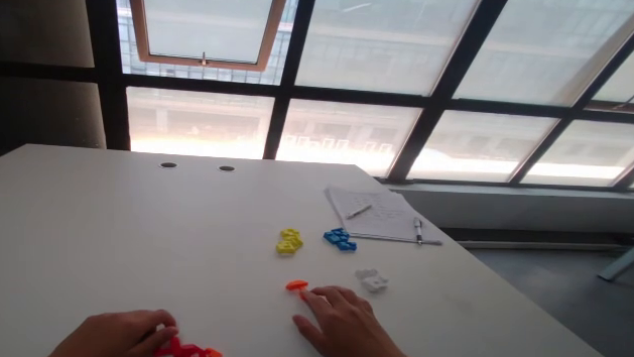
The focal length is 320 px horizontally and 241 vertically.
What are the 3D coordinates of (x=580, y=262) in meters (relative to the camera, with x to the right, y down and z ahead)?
(1.586, 0.723, 2.427)

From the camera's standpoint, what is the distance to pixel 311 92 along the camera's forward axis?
5.358ft

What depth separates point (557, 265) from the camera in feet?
7.775

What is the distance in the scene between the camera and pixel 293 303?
473mm

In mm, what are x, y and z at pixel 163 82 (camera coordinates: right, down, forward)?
(-707, -601, 1399)

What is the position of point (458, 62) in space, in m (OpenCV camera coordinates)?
(0.641, -0.735, 1.854)

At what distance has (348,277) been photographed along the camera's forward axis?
583 millimetres

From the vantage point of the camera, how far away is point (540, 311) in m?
0.609

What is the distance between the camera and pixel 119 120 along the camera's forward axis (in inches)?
55.58

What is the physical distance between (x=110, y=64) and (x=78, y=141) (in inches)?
20.51

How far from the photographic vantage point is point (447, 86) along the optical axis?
1.926 meters

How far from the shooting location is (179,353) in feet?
1.081

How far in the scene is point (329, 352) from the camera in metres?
0.392

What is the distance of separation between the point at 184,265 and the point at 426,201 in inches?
66.01
